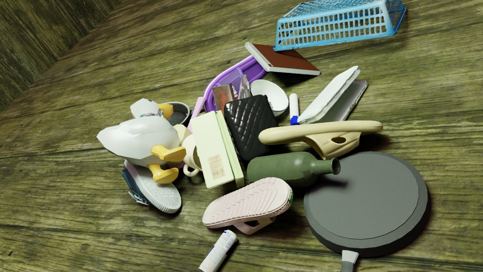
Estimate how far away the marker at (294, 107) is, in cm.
92.4
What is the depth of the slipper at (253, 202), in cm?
72.2
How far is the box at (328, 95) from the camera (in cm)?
86.6
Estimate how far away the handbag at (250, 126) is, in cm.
86.1
